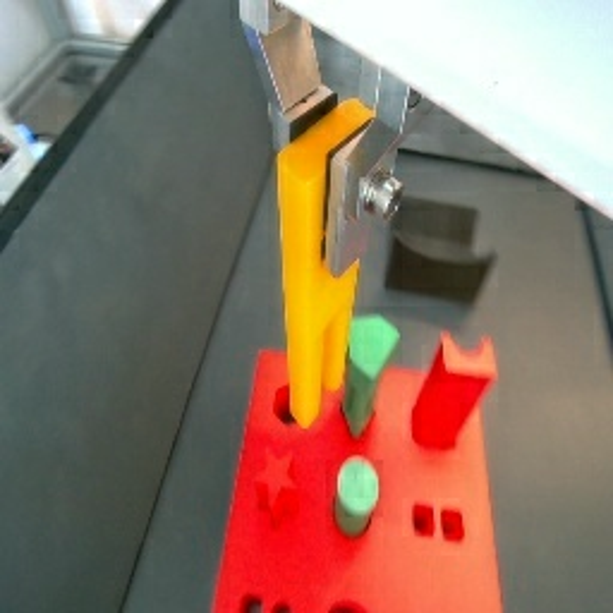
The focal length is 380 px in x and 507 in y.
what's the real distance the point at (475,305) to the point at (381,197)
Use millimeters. 433 millimetres
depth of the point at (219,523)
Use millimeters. 377 millimetres
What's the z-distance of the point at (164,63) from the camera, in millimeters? 497 millimetres
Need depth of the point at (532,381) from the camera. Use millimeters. 440 millimetres
